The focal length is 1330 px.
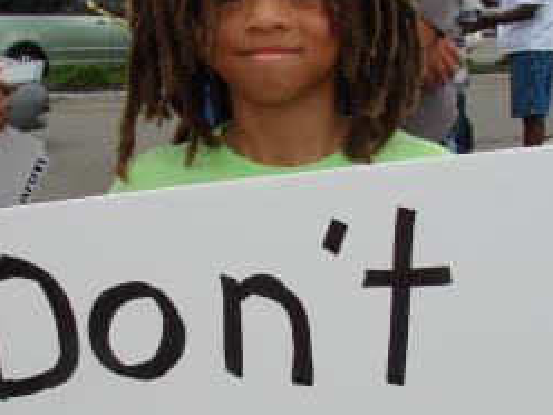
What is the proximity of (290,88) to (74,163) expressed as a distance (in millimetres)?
10300

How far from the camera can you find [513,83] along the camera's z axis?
944 centimetres

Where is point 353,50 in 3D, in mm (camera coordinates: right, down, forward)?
(102, -209, 1807)

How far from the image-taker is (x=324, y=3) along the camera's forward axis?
1.80 metres

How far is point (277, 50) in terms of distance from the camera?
1760 mm

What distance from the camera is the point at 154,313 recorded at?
1606 mm

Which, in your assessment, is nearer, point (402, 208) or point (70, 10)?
point (402, 208)

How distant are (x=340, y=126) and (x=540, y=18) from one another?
7.25m

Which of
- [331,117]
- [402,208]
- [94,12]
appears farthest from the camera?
[94,12]

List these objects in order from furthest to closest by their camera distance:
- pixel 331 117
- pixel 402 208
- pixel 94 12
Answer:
pixel 94 12 → pixel 331 117 → pixel 402 208

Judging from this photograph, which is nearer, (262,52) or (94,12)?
(262,52)

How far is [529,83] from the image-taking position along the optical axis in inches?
363

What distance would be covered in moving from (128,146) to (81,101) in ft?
50.3

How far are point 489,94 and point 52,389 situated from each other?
16.9 meters

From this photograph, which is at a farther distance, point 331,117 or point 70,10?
point 70,10

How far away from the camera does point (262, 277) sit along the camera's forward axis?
1.59 meters

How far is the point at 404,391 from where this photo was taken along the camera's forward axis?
5.23 ft

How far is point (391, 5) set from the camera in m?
1.87

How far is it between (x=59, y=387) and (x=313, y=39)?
22.3 inches

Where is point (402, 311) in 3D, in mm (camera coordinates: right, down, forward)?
(151, 124, 1590)

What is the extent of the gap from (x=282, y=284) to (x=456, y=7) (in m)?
1.87

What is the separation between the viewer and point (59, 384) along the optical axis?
5.31 ft

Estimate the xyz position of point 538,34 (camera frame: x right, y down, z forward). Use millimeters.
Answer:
(1721, -1130, 8941)
